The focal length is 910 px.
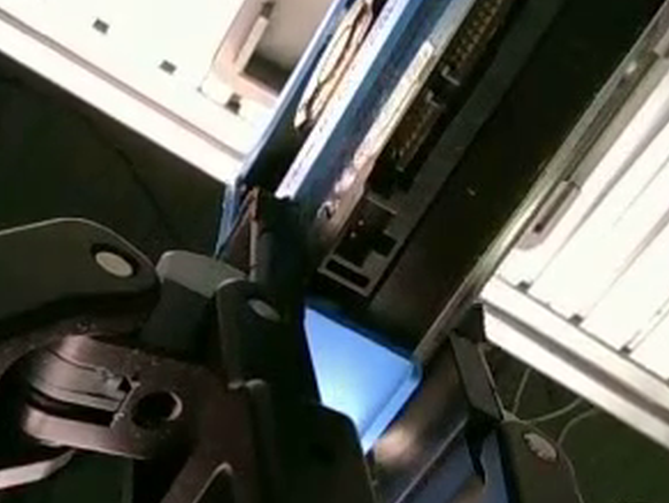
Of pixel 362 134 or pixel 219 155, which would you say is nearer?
pixel 362 134

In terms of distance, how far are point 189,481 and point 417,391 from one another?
0.051 m

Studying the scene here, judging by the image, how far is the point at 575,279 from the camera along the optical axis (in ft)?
1.780

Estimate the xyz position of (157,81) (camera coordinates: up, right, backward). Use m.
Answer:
(0.090, -0.095, -0.494)

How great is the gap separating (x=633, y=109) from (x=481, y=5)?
391 mm

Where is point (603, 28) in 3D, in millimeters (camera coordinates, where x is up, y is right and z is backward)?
(31, 37, -134)

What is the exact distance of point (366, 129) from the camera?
0.486ft

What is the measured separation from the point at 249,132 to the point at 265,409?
0.423 metres

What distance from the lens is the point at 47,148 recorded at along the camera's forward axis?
1.331 meters

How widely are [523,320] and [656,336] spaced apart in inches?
3.22

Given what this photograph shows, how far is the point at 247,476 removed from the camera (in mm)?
87

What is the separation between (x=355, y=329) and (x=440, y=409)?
18 mm

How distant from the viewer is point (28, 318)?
0.301 feet

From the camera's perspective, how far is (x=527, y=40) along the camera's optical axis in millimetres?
135

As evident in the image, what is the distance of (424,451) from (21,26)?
41.7 centimetres

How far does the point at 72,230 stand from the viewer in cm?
10.9

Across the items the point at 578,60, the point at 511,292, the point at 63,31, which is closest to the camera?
the point at 578,60

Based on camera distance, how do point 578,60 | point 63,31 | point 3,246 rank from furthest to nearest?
point 63,31, point 578,60, point 3,246

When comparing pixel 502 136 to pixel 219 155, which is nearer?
pixel 502 136

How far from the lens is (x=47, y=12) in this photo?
478 millimetres

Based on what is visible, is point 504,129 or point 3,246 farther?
point 504,129

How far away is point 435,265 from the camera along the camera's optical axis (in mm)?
139

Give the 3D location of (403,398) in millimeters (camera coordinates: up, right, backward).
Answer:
(-23, 10, -138)
